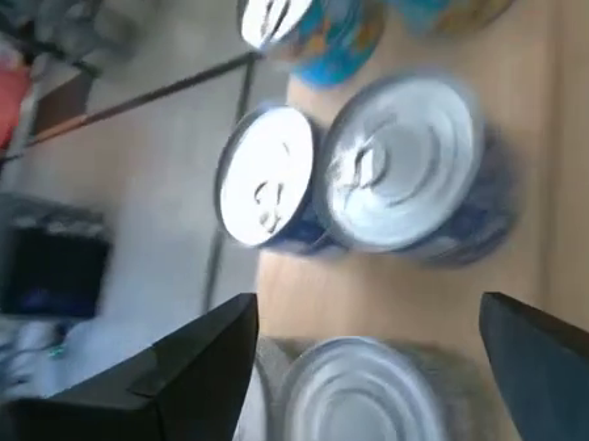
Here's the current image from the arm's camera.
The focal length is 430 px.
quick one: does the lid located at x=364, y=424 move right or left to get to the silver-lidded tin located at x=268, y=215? left
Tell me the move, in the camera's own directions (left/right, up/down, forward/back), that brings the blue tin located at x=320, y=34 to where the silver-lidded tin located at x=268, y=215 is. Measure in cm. 3 cm to the left, 11 cm down and 3 cm back
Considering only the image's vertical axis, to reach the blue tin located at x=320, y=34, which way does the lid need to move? up
